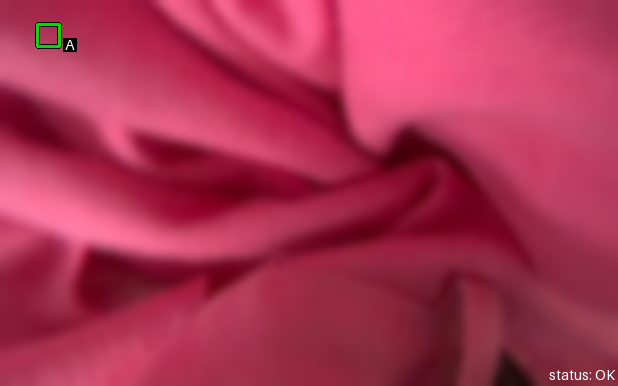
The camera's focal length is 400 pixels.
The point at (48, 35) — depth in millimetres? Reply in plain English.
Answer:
From the lens, the point at (48, 35) is about 59 mm away.
